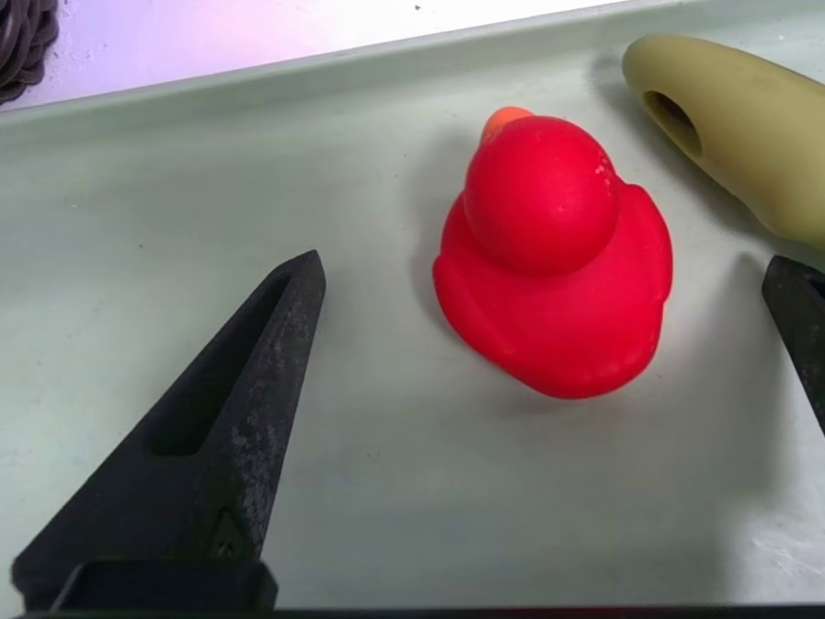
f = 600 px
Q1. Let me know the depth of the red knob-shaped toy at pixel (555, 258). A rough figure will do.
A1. Roughly 4 in.

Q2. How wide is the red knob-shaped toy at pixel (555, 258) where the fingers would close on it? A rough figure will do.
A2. Best guess: 2 in.

